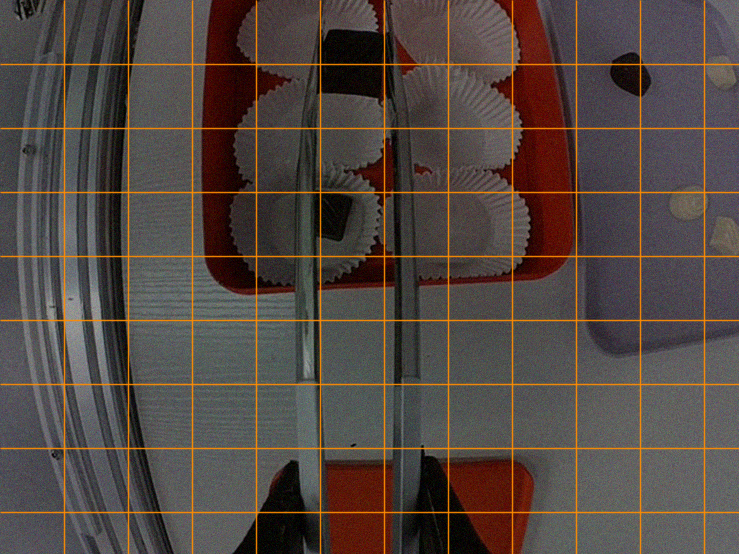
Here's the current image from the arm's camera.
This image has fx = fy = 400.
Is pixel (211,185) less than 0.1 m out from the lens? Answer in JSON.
{"result": false}

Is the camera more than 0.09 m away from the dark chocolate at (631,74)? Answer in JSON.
{"result": true}

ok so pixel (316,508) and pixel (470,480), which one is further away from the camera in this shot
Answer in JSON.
{"result": "pixel (470,480)"}

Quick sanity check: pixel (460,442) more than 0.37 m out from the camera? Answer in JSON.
{"result": false}

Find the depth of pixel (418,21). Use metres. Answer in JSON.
{"result_m": 0.216}

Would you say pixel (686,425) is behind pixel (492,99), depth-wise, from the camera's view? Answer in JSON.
{"result": true}

